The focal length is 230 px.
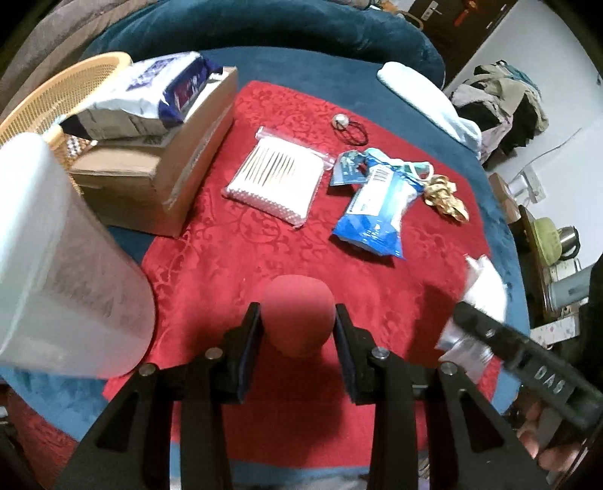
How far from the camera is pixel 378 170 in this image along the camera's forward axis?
222mm

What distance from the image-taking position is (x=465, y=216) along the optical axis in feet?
0.86

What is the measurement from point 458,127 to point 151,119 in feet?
2.04

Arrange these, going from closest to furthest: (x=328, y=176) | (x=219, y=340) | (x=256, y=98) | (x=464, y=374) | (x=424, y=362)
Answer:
(x=464, y=374) → (x=219, y=340) → (x=424, y=362) → (x=328, y=176) → (x=256, y=98)

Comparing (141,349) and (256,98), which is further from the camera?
(256,98)

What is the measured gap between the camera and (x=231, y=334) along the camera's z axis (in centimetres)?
9.2

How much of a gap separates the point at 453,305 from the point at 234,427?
9.86 inches

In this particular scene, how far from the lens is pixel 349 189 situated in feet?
0.80

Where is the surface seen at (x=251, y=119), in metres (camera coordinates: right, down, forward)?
(-0.064, -0.171, 0.262)

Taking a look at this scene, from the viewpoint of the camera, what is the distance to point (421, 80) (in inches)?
19.68

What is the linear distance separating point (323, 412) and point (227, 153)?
264mm

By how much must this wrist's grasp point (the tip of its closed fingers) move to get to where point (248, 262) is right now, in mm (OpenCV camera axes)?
(-41, -26, 52)

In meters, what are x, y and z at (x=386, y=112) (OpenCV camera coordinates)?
(0.169, -0.277, 0.379)

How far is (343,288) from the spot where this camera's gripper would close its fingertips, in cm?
7.4

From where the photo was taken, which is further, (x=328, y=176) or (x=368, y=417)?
(x=328, y=176)

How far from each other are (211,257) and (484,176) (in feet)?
1.95

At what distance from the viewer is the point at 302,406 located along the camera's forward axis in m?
0.15

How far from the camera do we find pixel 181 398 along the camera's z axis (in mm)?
63

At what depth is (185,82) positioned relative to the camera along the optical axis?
0.11 m

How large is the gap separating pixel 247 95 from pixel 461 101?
153.3cm

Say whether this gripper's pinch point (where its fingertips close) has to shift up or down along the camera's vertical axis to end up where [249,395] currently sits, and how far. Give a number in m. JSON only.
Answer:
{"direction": "down", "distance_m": 0.070}

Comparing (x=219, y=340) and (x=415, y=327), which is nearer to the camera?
(x=219, y=340)

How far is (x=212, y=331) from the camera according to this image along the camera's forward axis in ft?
0.50

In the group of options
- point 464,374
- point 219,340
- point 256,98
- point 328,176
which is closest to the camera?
point 464,374

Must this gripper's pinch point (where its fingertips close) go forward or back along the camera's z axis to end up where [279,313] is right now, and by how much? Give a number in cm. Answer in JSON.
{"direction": "back", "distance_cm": 3.0}

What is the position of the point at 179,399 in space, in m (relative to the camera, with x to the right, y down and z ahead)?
(-0.044, 0.054, 0.063)

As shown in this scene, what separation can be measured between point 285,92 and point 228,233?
267 millimetres
